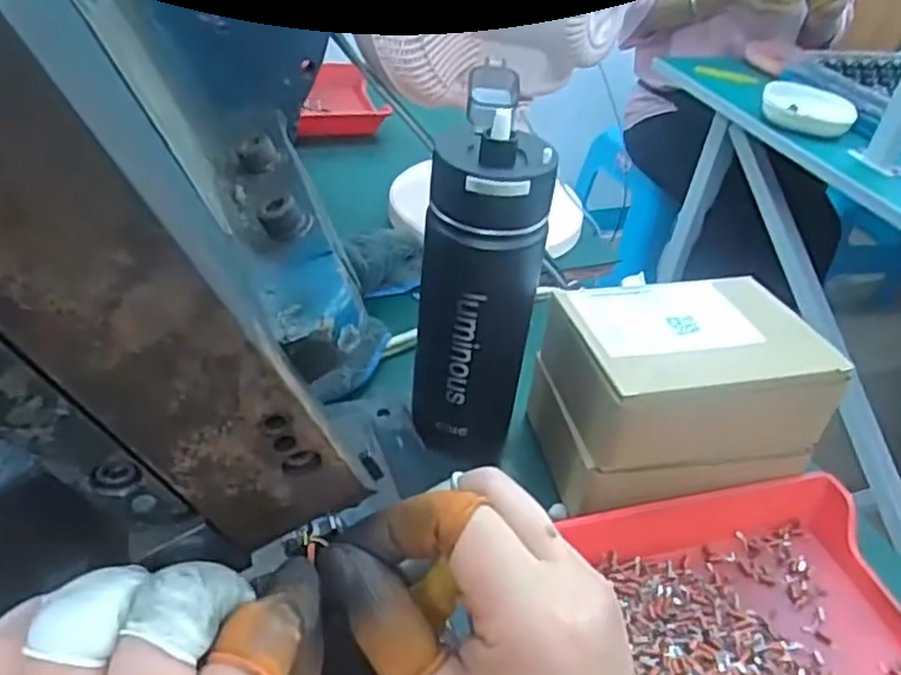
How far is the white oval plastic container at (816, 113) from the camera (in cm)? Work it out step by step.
Edge pixels: (761, 95), (856, 121)
Actual span ≈ 14.8 cm
Span in the image = √((856 - 761)² + (121 - 95)²) = 98 px
Focal length ≈ 730 px
Depth = focal length × actual span / span in the image = 730 × 14.8 / 98 = 110.2 cm
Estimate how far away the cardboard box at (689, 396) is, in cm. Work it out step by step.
Edge pixels: (528, 396), (843, 396)
Actual span ≈ 20.8 cm
Span in the image = 843 - 528 = 315 px
Depth = focal length × actual span / span in the image = 730 × 20.8 / 315 = 48.2 cm
